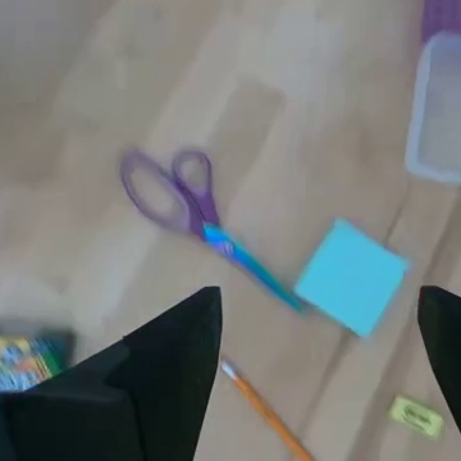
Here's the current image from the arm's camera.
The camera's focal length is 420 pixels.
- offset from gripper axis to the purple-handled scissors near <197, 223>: left: 3.4 inches / down: 2.3 inches
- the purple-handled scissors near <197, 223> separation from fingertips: 10.5 inches
